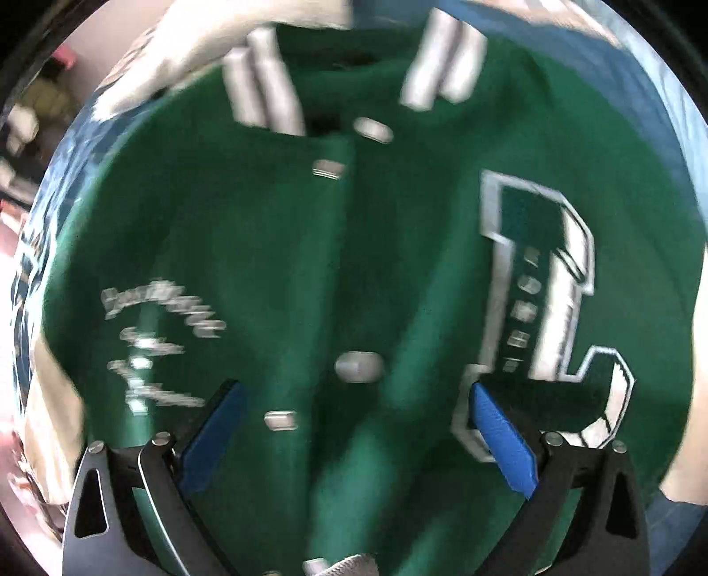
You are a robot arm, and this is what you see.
Estimate how far pixel (221, 294) lies from pixel (411, 323) in the physical scene. about 8.9 cm
Tell me the distance between pixel (189, 263) and pixel (390, 364). about 11.2 cm
Let me know the depth of pixel (411, 323). about 10.8 cm
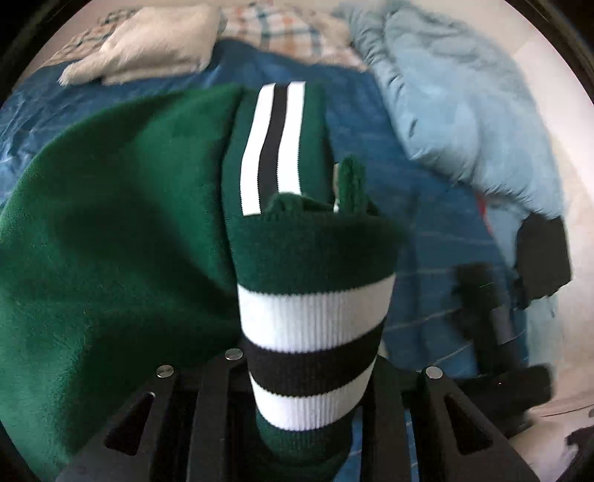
Estimate how far pixel (180, 76) lies from pixel (172, 81) in the physical scene. about 2.2 cm
Tell me the distance between pixel (451, 125) and pixel (412, 157). about 12.3 cm
Let me know the depth of pixel (388, 76). about 37.7 cm
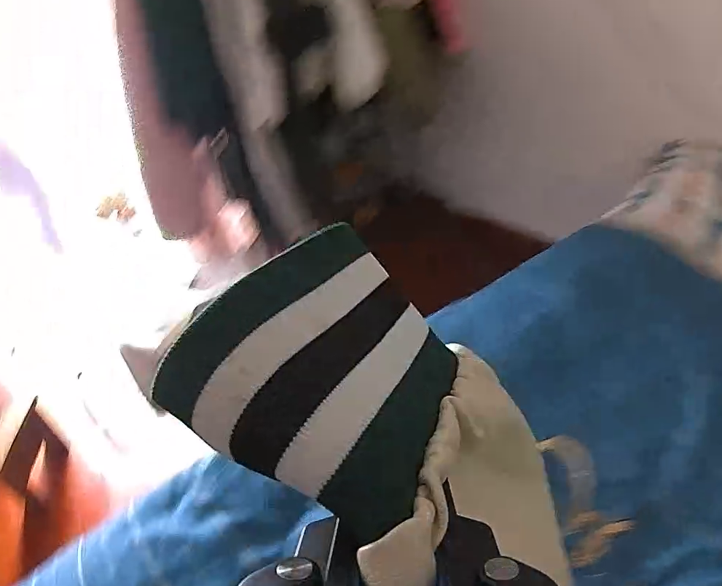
Estimate how far pixel (462, 17) lies from pixel (466, 68) in the physical scene. about 17.5 cm
Tell me the distance between pixel (228, 18) and pixel (587, 141). about 91.7 cm
Let me know the depth of pixel (479, 523). about 8.6 cm
